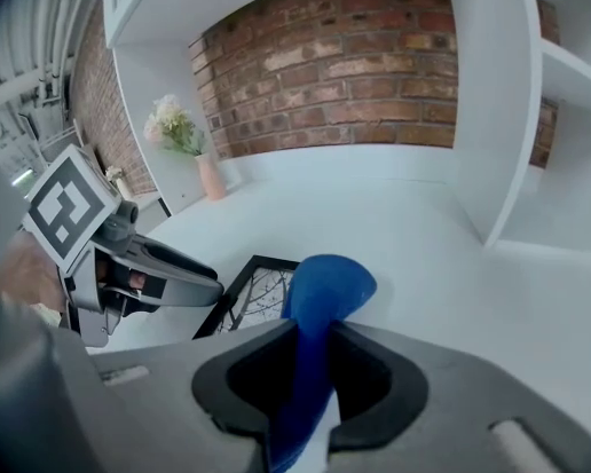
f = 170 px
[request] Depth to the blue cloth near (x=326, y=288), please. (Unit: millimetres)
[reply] ~111mm.
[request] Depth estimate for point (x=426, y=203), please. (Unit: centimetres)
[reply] ~25.7cm.
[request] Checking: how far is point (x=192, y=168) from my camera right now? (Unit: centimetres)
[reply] ~48.4cm.
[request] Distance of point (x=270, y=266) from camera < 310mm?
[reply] Yep.
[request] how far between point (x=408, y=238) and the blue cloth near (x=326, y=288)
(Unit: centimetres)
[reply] ~16.2cm.
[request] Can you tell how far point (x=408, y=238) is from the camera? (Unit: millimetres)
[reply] ~203mm.
